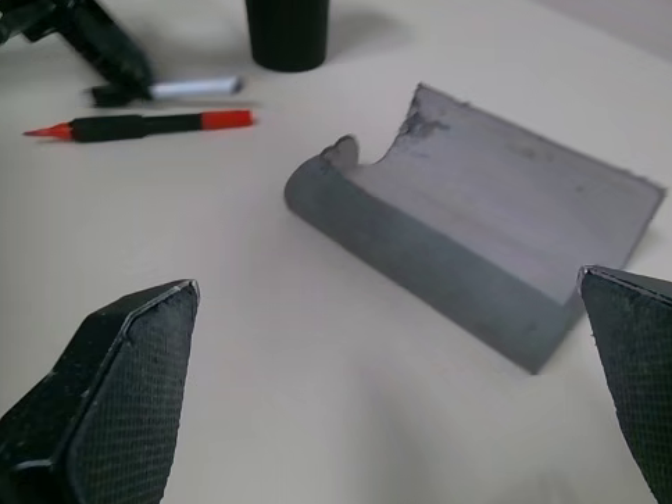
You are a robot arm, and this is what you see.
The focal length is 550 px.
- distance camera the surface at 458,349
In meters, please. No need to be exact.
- 0.24 m
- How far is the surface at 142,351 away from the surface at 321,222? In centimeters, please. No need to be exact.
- 21 cm
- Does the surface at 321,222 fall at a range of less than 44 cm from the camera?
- yes
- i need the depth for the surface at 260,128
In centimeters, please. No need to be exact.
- 37 cm
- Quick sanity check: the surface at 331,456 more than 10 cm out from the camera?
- yes
